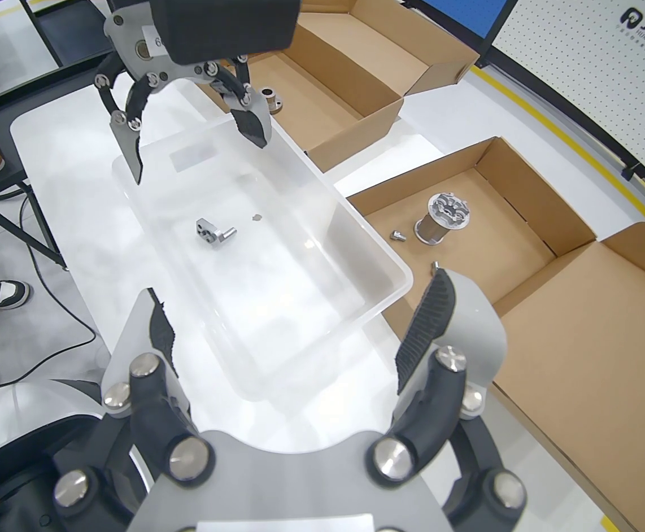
Estimate the distance from the camera to pixel (70,454). Approx. 19.7 inches
Report the depth value at pixel (371,116). Approx. 15.9 inches
Is pixel (440,196) farther from the camera than pixel (466,493), or is it the other way around? Pixel (440,196)
For this image, determine the depth of pixel (480,430). Approx. 3.0 inches
I'd like the distance from the camera to pixel (117,101). Approx. 17.1 inches
